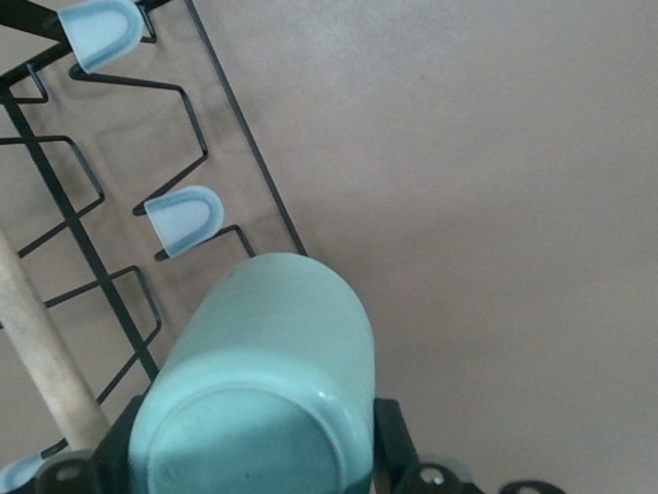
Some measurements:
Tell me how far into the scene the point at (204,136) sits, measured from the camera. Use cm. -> About 31.5 cm.
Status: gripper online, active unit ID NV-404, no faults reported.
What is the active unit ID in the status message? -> The active unit ID is NV-404.
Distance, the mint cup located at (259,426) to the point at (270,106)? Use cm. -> About 23.0 cm.
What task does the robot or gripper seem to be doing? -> Handling a cup at a drying rack
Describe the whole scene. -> A mint green cup is seen from its base at the bottom of the view, between dark gripper parts. To the left is a black wire rack with pale blue caps on some of its prongs, along with a pale rod that looks wooden. The background is a plain greyish-beige surface.
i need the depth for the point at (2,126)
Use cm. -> About 31.7 cm.
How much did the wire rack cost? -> Can't tell from the photo
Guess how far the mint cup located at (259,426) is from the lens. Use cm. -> About 11.8 cm.
